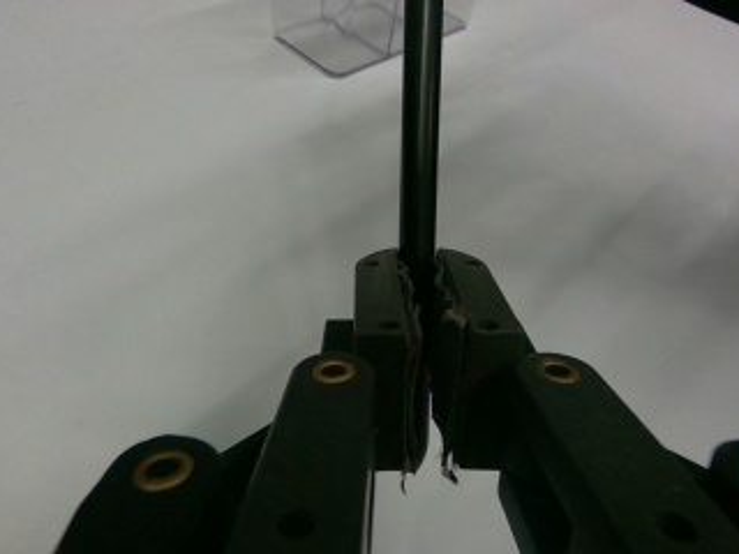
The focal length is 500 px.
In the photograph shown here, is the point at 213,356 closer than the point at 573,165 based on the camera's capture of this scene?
Yes

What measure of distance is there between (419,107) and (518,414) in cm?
5.0

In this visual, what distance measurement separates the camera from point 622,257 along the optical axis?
0.23 metres

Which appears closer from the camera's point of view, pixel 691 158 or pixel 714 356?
pixel 714 356

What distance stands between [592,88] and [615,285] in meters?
0.16

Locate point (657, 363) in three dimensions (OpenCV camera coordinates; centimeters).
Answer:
(11.1, 3.4, 19.3)

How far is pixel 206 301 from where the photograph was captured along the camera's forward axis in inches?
7.22

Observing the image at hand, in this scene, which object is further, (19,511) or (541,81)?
(541,81)

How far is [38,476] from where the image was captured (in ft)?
0.46

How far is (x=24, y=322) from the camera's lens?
0.17 meters

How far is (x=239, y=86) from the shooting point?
0.27 meters

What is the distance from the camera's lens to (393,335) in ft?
0.25

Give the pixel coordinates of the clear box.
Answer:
(370, 28)

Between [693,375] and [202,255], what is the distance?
0.20 meters

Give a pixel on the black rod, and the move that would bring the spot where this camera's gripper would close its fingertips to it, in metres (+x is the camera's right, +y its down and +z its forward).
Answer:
(419,128), offset (-0.001, -0.032, -0.031)

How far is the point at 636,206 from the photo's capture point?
251 mm

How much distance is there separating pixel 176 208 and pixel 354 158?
8.6cm

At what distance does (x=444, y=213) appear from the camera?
22.9cm

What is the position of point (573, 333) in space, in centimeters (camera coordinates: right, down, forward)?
(8.0, 2.2, 19.7)
